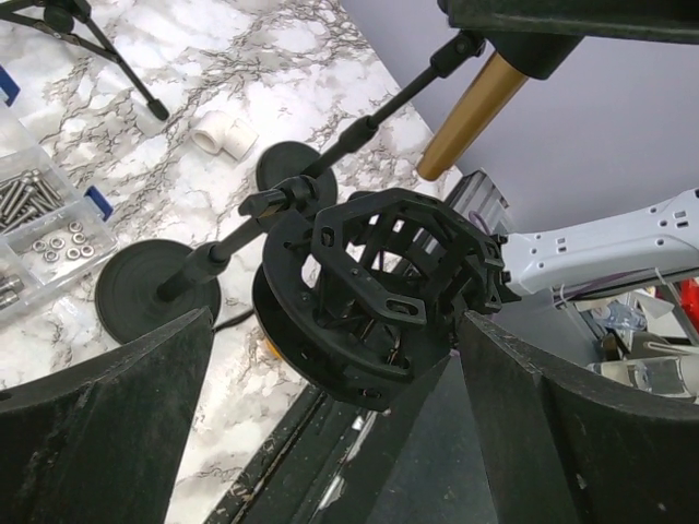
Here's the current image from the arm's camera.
<question>If one arm comes in from the left edge of the photo and another from the right, which arm is farther from the white elbow fitting, right or left?</question>
<answer>right</answer>
<question>If a perception system reported the white elbow fitting's side relative to the gripper in the camera view with left and right swapped by a bug, which side would it report, right or left?</question>
<answer>right</answer>
